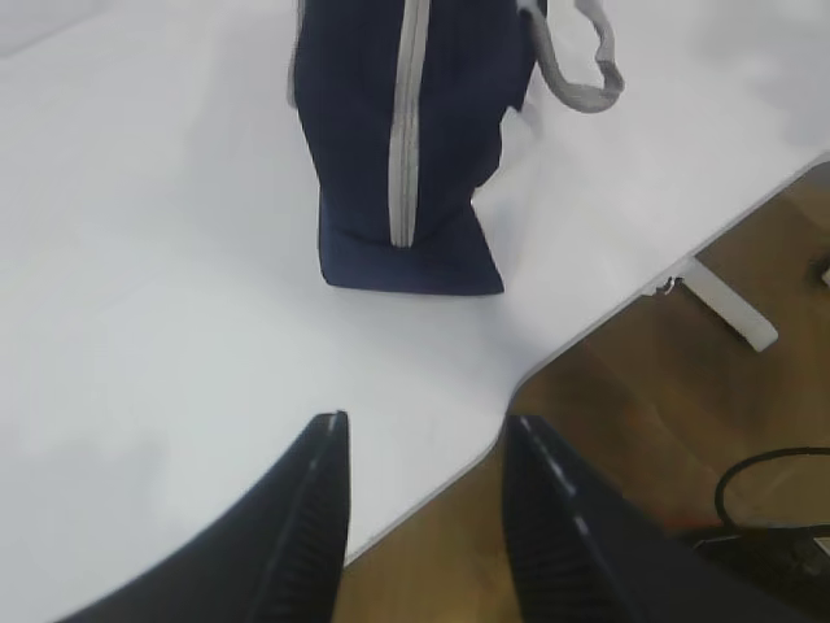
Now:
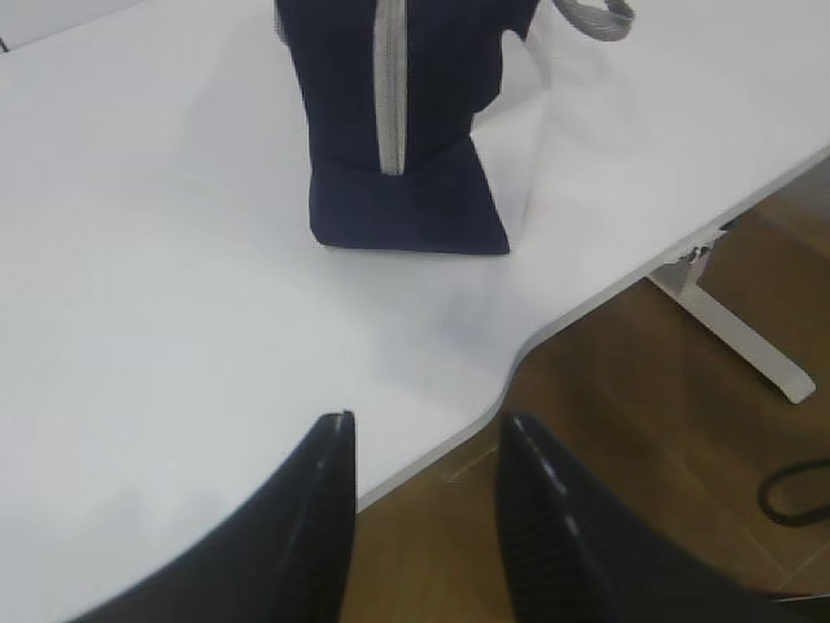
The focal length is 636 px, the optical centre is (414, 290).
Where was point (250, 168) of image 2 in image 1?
[258, 202]
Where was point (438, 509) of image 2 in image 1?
hidden
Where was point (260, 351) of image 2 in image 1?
[284, 392]
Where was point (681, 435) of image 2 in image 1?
[653, 384]
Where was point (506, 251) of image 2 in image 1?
[500, 291]
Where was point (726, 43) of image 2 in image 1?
[704, 62]
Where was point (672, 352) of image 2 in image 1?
[646, 305]
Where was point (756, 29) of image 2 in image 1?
[733, 46]
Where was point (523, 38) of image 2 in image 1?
[519, 110]
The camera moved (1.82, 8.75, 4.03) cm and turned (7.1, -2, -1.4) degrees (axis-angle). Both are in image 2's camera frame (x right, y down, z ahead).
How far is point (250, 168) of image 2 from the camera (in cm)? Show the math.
Match in image 1: (258, 202)
Lens distortion: small
Corrected for the turn = (258, 202) rotated by (-7.1, 2, 1.4) degrees = (284, 278)
Parallax in y = 278 - 168 = 110 px
Pixels from centre = 278 - 290 = -12 px
Depth = (focal length * move down - pixels from centre * move ahead) / parallax = (636 * 8.75 - (-12) * 4.03) / 110 = (5565 - (-48.36)) / 110 = 5613.36 / 110 = 51.0 cm
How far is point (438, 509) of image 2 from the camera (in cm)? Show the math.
Match in image 1: hidden, so can't triangulate
Depth: about 113.2 cm
